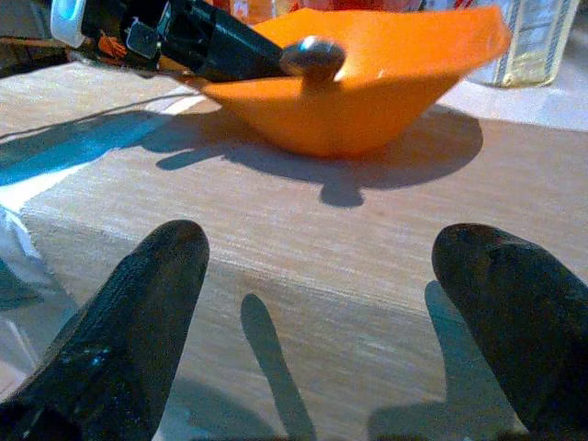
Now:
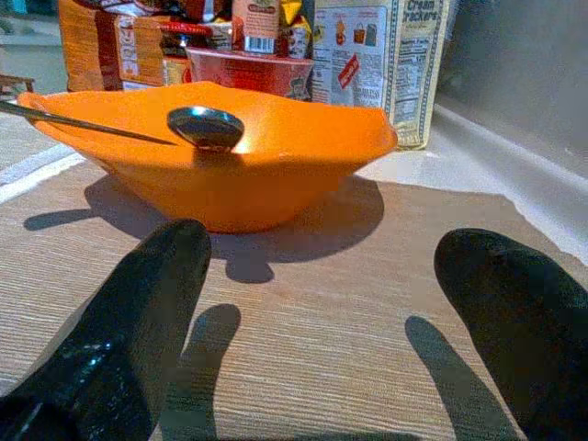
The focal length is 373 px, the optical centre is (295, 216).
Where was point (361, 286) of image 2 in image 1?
[457, 213]
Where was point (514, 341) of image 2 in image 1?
on the gripper
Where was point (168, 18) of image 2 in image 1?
out of view
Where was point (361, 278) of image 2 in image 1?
[458, 207]
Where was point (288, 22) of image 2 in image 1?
out of view
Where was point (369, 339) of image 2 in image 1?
hidden
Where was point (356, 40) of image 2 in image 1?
out of view
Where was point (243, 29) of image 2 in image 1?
out of view
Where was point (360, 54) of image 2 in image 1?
out of view
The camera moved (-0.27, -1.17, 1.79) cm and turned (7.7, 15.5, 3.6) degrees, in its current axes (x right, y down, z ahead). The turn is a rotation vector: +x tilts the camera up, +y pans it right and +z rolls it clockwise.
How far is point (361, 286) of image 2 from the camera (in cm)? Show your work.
Same point in image 1: (457, 213)
Lens distortion: small
Corrected for the turn = (457, 213) rotated by (-7.7, -15.5, -3.6) degrees = (349, 256)
Shift in y = 256 - 286 = -30 px
Pixels from centre = 256 - 216 = 40 px
Depth = (focal length * move down - pixels from centre * move ahead) / shift = (373 * (-1.17) - 40 * 1.79) / (-30) = (-436.41 - 71.6) / (-30) = -508.01 / (-30) = 16.9 cm
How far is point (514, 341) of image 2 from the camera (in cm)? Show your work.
Same point in image 1: it moves with the camera, so can't triangulate
Estimated depth ~ 7.3 cm
